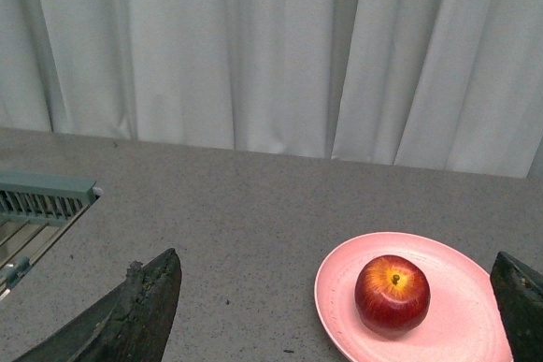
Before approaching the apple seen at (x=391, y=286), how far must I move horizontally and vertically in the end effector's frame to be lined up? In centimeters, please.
Right 8.5 centimeters, then down 20.5 centimeters.
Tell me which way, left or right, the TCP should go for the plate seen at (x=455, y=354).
Right.
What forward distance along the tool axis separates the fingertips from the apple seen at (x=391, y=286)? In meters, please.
0.204 meters.
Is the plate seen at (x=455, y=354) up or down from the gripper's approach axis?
Down.
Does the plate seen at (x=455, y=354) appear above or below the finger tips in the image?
Below.
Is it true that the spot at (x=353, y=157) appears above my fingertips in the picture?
Yes.
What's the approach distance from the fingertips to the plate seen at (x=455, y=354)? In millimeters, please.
176 millimeters.
